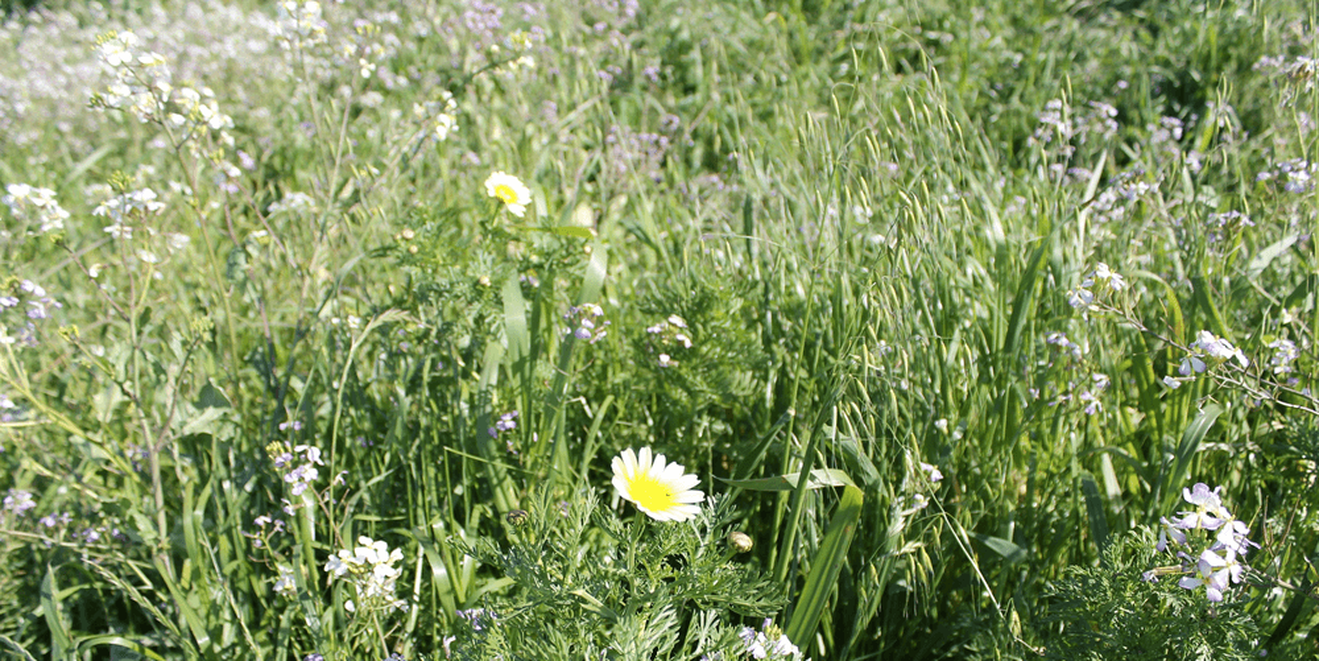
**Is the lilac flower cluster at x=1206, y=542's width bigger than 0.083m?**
No.

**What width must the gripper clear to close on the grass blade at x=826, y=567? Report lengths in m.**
0.018m.

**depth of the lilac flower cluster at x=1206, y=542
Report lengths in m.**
0.620m.

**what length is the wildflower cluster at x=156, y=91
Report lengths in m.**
0.123m.

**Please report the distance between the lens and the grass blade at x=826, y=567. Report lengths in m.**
0.692m.

